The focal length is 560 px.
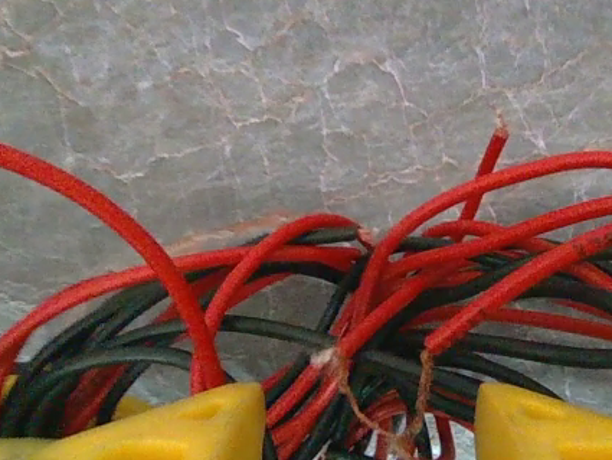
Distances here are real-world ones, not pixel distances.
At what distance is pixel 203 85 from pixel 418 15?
7.3 centimetres

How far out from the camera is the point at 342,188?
16.7 centimetres

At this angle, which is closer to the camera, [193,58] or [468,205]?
[468,205]

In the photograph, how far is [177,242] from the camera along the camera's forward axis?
189 mm

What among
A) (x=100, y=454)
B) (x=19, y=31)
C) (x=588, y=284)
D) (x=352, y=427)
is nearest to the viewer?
(x=100, y=454)

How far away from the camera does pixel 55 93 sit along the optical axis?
21.0 centimetres

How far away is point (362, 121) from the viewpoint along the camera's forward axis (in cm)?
16.5

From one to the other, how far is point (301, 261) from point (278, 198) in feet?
0.168

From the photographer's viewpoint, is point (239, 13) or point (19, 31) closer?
point (239, 13)

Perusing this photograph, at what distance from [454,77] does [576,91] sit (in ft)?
0.109

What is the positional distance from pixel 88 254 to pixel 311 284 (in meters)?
0.083

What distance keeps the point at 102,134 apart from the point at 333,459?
0.448 ft

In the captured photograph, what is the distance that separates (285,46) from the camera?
0.175 metres

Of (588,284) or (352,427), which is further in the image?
(352,427)

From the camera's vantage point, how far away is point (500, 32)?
14.9cm

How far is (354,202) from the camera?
0.165 meters

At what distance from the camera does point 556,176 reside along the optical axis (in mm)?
143

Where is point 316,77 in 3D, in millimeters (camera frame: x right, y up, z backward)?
(3, 47, -171)

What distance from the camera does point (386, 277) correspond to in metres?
0.119

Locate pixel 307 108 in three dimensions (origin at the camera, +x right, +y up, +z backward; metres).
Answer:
(0.001, 0.037, -0.172)

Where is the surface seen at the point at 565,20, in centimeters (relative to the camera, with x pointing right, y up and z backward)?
(7.0, 5.6, -14.2)

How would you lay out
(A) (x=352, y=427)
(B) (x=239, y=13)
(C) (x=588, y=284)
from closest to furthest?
(C) (x=588, y=284) < (A) (x=352, y=427) < (B) (x=239, y=13)
